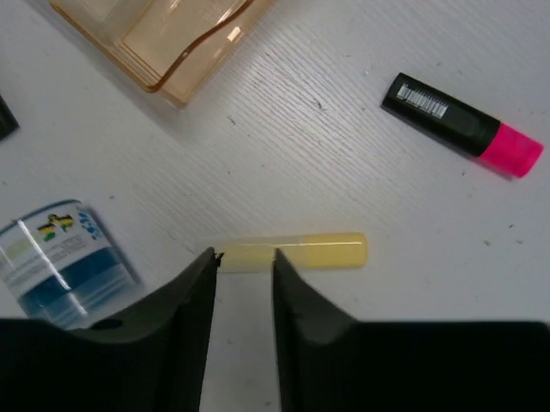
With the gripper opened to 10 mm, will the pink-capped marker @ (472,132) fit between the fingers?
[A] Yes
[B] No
[B]
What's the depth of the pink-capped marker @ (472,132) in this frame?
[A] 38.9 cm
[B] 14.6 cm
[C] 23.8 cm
[C]
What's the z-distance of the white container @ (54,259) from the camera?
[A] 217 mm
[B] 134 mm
[A]
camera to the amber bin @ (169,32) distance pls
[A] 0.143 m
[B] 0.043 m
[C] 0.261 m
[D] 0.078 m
[C]
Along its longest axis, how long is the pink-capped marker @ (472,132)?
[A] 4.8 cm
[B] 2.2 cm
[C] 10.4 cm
[C]
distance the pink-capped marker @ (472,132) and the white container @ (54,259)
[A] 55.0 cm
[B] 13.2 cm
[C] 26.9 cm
[C]
